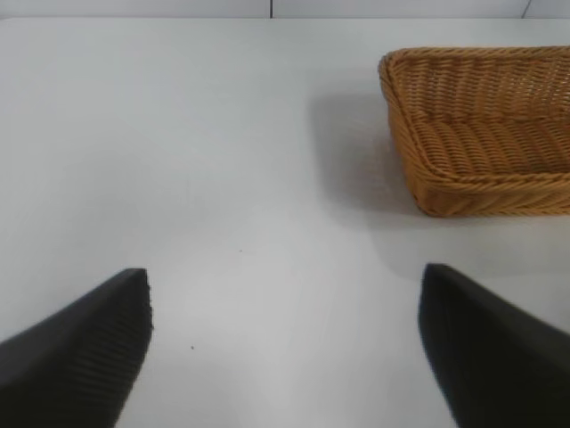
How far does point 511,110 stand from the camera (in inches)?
21.07

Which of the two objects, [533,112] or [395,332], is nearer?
[395,332]

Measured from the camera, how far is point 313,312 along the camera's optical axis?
374mm

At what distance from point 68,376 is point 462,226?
0.413 meters

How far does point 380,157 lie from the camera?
0.503m

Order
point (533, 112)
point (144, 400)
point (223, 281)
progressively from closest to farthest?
point (144, 400), point (223, 281), point (533, 112)

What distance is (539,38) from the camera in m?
0.675

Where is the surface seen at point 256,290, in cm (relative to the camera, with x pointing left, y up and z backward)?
(2.8, -7.4, -38.6)

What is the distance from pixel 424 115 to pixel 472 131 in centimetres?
5.6

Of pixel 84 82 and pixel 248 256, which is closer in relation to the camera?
pixel 248 256

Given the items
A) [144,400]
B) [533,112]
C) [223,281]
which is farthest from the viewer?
[533,112]

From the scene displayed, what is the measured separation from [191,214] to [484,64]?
346 millimetres

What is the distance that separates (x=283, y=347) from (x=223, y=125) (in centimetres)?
27.2

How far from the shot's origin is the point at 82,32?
0.629m

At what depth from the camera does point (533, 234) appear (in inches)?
17.25

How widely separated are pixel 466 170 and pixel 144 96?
1.230 feet

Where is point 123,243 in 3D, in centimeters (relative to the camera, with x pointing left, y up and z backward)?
(14.9, -3.7, -41.3)

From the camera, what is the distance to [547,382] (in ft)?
0.229

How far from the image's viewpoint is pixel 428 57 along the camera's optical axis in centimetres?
48.7

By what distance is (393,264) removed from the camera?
409 mm

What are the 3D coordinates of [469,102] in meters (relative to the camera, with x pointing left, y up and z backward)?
(-0.204, 0.113, -0.526)

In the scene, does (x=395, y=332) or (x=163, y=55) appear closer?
(x=395, y=332)

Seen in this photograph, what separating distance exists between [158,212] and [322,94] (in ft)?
0.833
